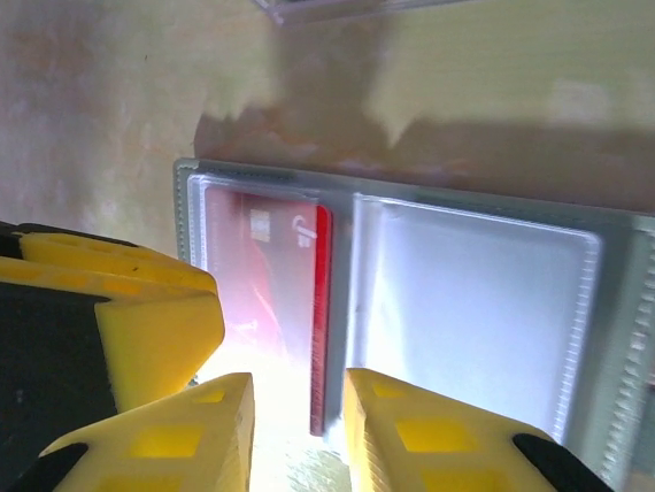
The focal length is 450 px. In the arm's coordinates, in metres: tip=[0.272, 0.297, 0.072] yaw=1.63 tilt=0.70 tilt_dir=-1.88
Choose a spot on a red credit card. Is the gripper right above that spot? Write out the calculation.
Red credit card: pixel (268, 245)
Going straight down, the gripper lands at: (403, 312)
Error right in the picture ≈ -0.049 m
Error up in the picture ≈ 0.014 m
Picture right, in the arm's axes = (cos(yaw), sin(yaw)) = (cos(1.63), sin(1.63)) = (-0.059, 0.998)
Picture up, in the arm's axes = (-sin(yaw), cos(yaw)) = (-0.998, -0.059)
Move = error right * picture right + error up * picture up = -0.049 * (-0.059, 0.998) + 0.014 * (-0.998, -0.059) = (-0.011, -0.050) m
Target = tip + move = (0.272, 0.297) + (-0.011, -0.050) = (0.261, 0.247) m
Length of the move = sqrt((-0.011)^2 + (-0.050)^2) = 0.051 m
Lined up (within 0.02 m)? 0.051 >= 0.02, so no
